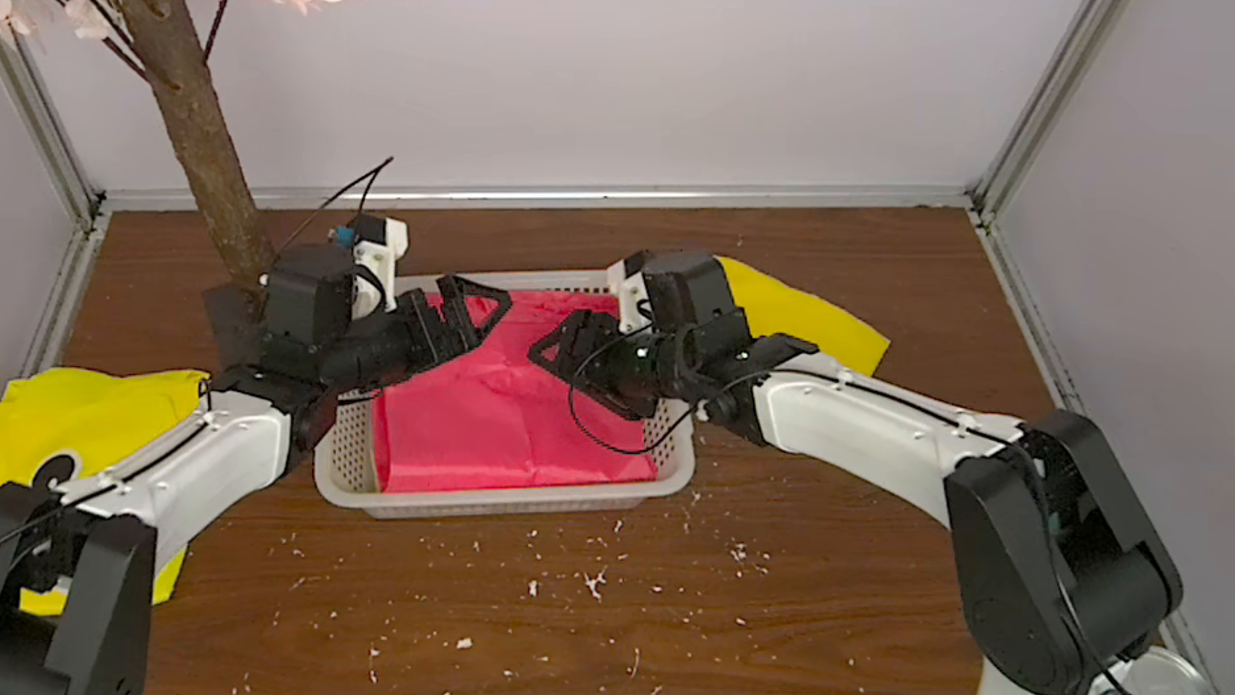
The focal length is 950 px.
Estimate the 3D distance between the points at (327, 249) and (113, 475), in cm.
26.0
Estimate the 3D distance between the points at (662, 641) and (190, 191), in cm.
62.3
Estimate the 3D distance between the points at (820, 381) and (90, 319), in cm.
84.9
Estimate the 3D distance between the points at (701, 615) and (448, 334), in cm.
36.7
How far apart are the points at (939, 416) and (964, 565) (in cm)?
9.2
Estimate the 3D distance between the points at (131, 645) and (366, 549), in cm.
46.5
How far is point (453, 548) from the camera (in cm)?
93.1
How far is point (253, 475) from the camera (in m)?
0.635
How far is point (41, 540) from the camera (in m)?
0.510
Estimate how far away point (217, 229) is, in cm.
97.1
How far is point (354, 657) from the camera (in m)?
0.867
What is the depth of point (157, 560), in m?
0.493
